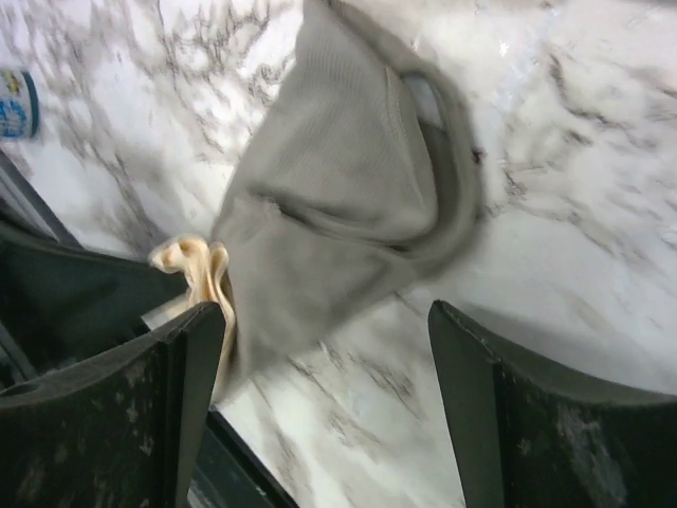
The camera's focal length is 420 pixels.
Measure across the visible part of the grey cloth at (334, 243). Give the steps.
Physical size ≈ 14.5 cm
Opposite edges: (287, 356), (412, 56)
Apparent size = √((412 − 287)² + (356 − 56)²) = 325 px
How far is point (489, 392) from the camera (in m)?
0.089
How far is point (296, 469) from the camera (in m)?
0.230
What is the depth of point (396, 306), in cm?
17.2
